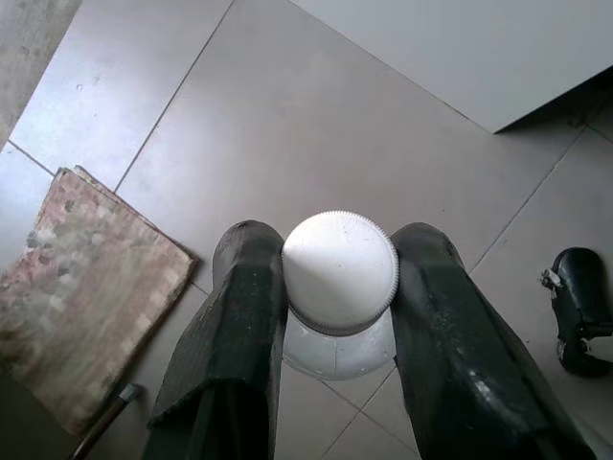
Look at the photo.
(1) Of the white-capped bottle seen at 340,272 and the spot at pixel 525,353, which lies nearer to the camera?
Solution: The spot at pixel 525,353.
(2) Which is at a greater distance from the camera, the spot at pixel 56,354 or the spot at pixel 569,263?
Solution: The spot at pixel 56,354.
(3) Estimate the distance from the camera to the spot at pixel 132,146. A rough figure will do.
Solution: ~28 inches.
